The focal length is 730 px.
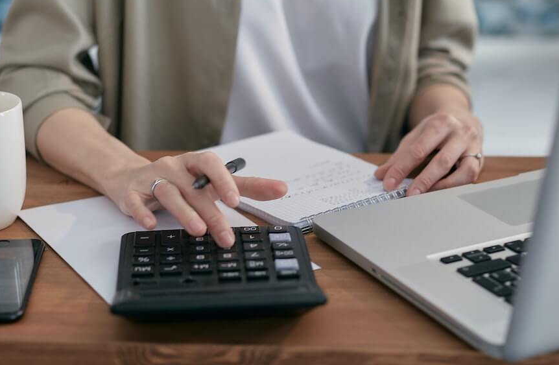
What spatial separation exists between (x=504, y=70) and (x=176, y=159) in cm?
152

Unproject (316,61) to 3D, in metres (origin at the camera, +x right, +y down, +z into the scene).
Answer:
(0.06, -0.20, 1.21)

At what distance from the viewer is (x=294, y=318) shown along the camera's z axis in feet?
1.80

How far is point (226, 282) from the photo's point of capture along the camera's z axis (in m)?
0.54

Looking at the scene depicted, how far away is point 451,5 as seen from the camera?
3.99 ft

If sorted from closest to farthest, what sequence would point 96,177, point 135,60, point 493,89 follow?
1. point 96,177
2. point 135,60
3. point 493,89

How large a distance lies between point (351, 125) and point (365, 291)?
70 centimetres

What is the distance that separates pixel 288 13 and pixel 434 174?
0.51m

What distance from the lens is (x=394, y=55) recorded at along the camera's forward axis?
119 centimetres

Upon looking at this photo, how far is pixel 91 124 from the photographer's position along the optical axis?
0.88 meters

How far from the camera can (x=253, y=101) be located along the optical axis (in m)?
1.18

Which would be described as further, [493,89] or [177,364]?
[493,89]

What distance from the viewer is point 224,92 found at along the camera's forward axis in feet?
3.76

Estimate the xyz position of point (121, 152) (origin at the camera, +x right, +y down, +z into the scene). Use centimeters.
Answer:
(-18, -3, 80)

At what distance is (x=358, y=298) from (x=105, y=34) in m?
0.68

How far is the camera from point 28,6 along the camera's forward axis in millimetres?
997

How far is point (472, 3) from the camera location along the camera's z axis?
1.25 meters

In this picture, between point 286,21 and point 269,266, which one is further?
point 286,21

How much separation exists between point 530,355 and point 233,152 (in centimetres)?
50

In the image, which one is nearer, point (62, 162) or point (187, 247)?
point (187, 247)

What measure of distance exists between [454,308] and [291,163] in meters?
0.38

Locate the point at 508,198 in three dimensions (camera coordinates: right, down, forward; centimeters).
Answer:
(23, 2, 73)

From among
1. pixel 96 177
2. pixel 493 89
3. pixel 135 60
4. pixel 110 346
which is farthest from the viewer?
pixel 493 89
